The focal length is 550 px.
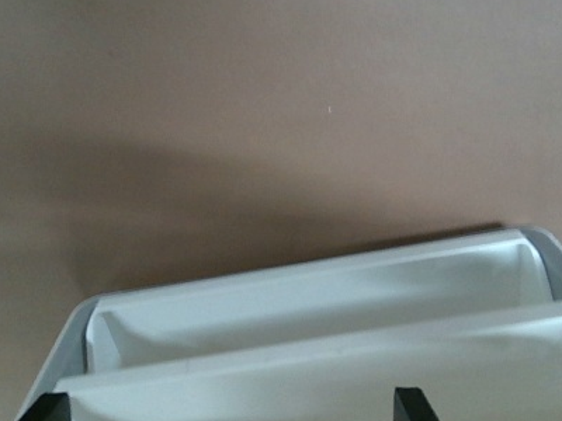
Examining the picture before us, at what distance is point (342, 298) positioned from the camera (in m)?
0.314

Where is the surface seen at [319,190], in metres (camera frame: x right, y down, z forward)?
(0.021, -0.012, 0.306)

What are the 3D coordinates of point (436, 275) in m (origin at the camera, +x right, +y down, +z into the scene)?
(0.086, 0.036, 0.307)

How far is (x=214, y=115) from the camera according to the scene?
0.928 ft

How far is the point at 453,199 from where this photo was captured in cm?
31.1

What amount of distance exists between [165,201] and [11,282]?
11.4 cm

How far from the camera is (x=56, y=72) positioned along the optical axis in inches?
10.58

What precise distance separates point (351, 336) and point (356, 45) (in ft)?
0.462

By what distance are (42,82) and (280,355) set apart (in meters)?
0.180

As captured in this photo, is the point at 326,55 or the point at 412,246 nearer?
the point at 326,55

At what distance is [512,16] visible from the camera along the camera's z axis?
26.2 cm

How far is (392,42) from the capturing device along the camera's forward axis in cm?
26.7

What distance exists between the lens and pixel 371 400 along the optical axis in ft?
0.860

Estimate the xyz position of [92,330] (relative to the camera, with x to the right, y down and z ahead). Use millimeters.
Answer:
(-108, 69, 311)

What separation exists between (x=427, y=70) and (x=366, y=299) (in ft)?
0.426

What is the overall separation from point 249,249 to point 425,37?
0.498 feet

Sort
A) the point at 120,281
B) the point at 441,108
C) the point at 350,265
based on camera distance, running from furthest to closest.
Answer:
the point at 120,281 → the point at 350,265 → the point at 441,108

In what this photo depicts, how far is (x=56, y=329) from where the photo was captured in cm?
35.0

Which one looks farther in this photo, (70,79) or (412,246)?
(412,246)

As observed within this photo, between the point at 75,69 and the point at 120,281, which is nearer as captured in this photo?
the point at 75,69

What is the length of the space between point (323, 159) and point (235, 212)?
59mm

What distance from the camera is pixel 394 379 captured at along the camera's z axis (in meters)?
0.258

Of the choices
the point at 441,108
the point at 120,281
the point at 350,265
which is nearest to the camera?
the point at 441,108
